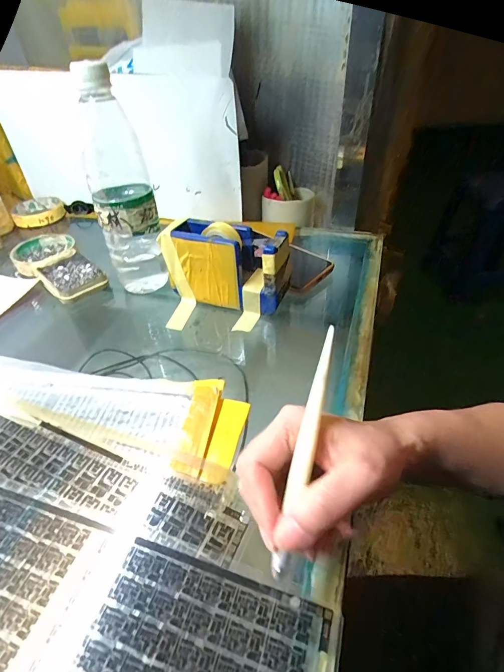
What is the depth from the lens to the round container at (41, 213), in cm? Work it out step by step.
Edge pixels: (11, 216), (65, 209)
Physical size across the line of sight: about 9.6 cm
Size in pixels = sqrt((65 - 11)^2 + (216 - 209)^2) = 54 px
Focal length: about 370 px
Depth = focal length * physical size / size in pixels = 370 * 9.6 / 54 = 65.8 cm
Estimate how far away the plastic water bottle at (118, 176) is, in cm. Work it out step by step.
Edge pixels: (83, 60), (148, 293)
Physical size across the line of sight: about 26.0 cm
Size in pixels = sqrt((148 - 83)^2 + (293 - 60)^2) = 242 px
Depth = focal length * physical size / size in pixels = 370 * 26.0 / 242 = 39.8 cm
